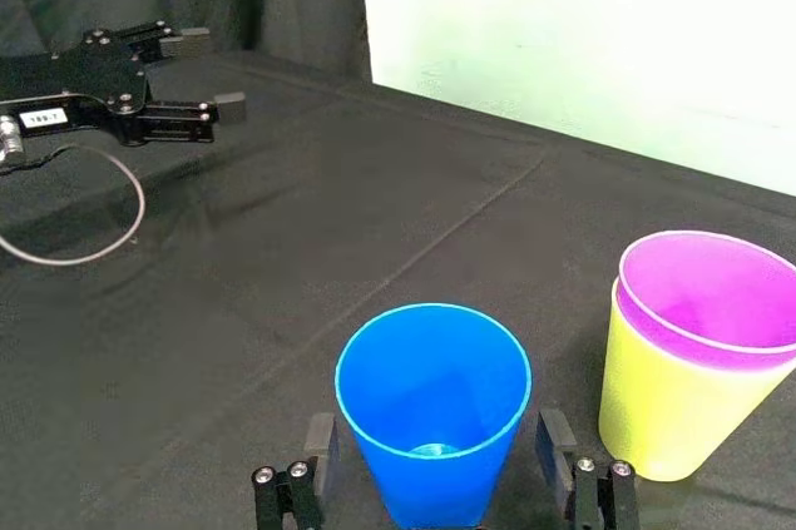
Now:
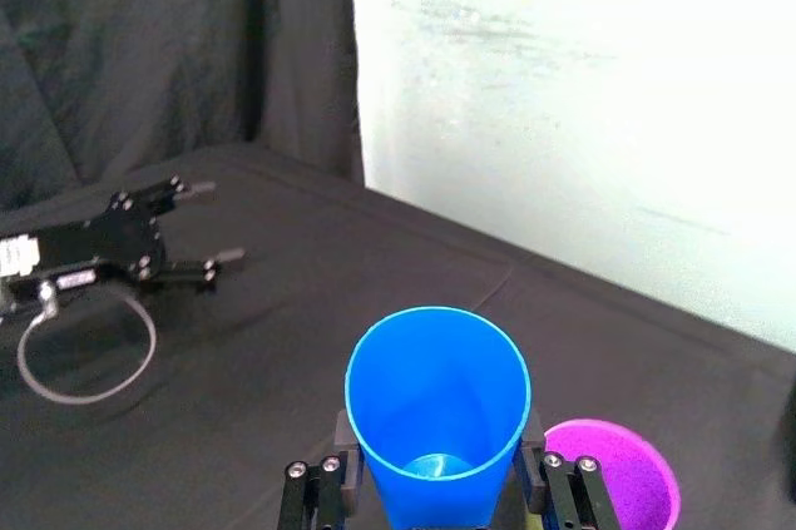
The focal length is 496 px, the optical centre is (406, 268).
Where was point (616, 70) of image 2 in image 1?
out of view
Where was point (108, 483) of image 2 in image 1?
[93, 357]
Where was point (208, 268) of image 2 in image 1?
[203, 109]
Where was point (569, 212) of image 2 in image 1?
[599, 118]
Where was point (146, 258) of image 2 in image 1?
[127, 95]
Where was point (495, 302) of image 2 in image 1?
[533, 179]
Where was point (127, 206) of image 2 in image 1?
[103, 42]
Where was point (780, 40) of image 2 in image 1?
out of view
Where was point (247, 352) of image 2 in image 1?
[251, 232]
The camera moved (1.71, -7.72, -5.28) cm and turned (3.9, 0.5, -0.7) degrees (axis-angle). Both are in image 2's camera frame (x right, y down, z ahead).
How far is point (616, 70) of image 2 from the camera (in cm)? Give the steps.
In image 1: out of view, so can't triangulate
Depth by eye ≈ 64.8 cm
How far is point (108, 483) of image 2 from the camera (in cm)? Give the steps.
In image 1: (93, 357)
Lens distortion: small
With the camera's turn undone = (93, 357) rotated by (-3.9, -0.5, 0.7) degrees = (81, 389)
Shift in y = 389 - 483 = -94 px
Pixels from centre = 389 - 268 = 121 px
Depth = (focal length * move down - pixels from centre * move ahead) / shift = (496 * (-7.72) - 121 * (-5.28)) / (-94) = (-3829.12 - (-638.88)) / (-94) = -3190.24 / (-94) = 33.9 cm
